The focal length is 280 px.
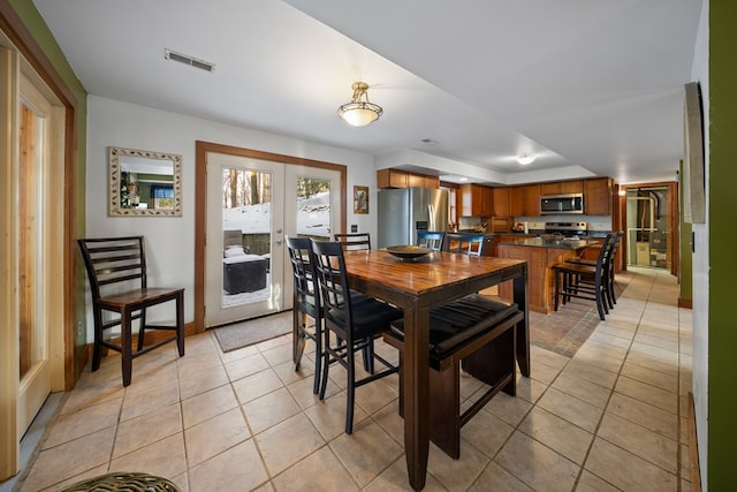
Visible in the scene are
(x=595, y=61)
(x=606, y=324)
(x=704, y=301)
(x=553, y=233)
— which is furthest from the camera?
(x=553, y=233)

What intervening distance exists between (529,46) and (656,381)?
7.57 ft

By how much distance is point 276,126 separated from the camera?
3.09m

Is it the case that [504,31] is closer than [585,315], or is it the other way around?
[504,31]

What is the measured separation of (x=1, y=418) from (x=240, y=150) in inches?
103

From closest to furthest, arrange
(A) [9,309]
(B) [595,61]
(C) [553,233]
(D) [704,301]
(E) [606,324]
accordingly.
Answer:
(D) [704,301] → (A) [9,309] → (B) [595,61] → (E) [606,324] → (C) [553,233]

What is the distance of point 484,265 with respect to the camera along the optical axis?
5.84 ft

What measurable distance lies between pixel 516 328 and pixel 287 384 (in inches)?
63.8

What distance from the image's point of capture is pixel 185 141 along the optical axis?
9.17ft

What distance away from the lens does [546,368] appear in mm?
2127

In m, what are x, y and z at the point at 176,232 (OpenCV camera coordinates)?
(-1.88, -0.14, 2.77)

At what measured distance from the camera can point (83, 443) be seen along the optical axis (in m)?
1.45

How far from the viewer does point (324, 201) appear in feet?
12.7

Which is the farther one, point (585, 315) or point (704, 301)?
point (585, 315)

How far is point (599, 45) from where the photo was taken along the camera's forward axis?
4.83 feet

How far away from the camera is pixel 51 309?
1808mm

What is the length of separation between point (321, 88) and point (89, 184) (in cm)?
209

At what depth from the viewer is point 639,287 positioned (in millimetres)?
4633

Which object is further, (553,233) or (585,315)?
(553,233)

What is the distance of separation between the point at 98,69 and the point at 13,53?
902 mm

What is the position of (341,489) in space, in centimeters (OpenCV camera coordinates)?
(-11, 102, 119)

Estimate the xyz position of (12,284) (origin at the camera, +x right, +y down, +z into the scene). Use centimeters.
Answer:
(-159, 17, 127)

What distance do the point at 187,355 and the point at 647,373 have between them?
11.7 feet
